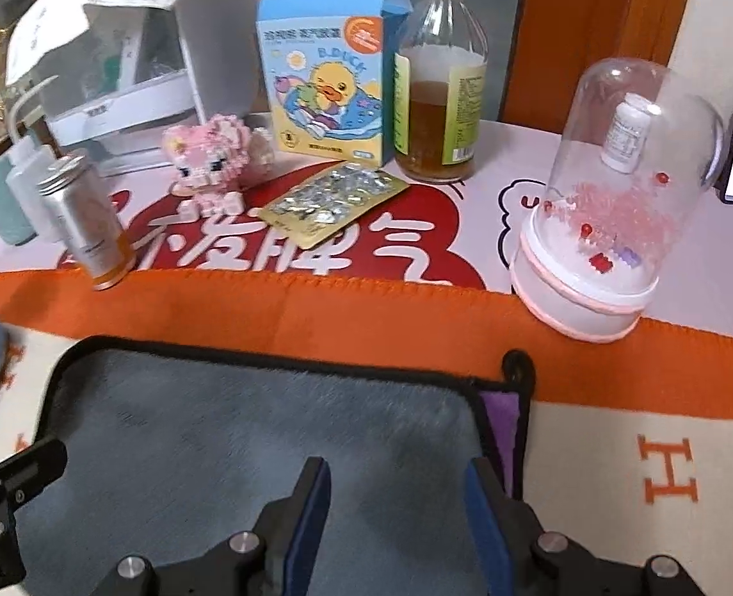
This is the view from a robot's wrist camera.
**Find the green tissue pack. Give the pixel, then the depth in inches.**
no green tissue pack in this image

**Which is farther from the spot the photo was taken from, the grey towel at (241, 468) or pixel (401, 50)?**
pixel (401, 50)

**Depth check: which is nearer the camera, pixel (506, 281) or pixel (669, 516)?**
pixel (669, 516)

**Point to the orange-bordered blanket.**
(682, 373)

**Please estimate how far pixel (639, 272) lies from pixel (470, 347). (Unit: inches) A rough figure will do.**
5

